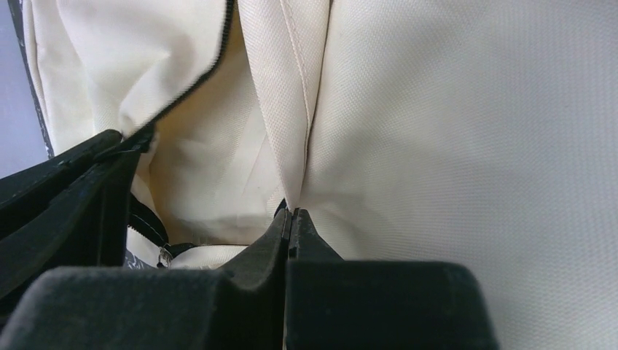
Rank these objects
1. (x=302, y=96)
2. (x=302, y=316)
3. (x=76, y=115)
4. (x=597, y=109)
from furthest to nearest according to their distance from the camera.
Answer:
(x=76, y=115), (x=302, y=96), (x=597, y=109), (x=302, y=316)

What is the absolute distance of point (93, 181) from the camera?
0.16 meters

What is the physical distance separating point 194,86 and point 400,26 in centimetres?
11.0

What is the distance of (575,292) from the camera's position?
10.5 centimetres

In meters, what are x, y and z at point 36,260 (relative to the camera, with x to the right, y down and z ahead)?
(-0.107, 0.032, 0.122)

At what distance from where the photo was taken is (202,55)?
162 millimetres

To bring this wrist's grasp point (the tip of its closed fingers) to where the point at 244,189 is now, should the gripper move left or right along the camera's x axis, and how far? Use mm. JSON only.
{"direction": "left", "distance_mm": 31}

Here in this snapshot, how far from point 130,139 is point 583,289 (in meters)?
0.22

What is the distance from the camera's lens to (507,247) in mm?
115

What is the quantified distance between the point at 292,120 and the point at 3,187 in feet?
0.45

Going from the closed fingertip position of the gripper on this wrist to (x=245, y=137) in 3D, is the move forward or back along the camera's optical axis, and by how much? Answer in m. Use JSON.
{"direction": "forward", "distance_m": 0.033}

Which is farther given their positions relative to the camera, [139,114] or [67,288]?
[139,114]

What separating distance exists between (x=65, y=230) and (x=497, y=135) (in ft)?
0.59

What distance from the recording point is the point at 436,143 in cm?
12.4

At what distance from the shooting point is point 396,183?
0.14 meters

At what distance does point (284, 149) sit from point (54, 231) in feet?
0.35

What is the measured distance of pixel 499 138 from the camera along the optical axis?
0.367 feet

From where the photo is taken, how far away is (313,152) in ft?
0.50

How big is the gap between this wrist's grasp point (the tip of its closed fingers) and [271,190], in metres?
0.03

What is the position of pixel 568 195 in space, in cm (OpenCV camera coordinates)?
(8.5, 0.6, 10.2)

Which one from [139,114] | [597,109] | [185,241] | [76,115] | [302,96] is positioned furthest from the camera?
[76,115]

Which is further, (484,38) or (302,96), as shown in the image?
(302,96)

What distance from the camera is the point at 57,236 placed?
0.13 metres

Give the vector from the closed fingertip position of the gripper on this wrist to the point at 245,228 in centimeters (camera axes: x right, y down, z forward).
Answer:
(-3.2, 1.3, 4.5)

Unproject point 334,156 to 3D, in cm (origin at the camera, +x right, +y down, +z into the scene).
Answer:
(1.2, -1.0, 14.7)
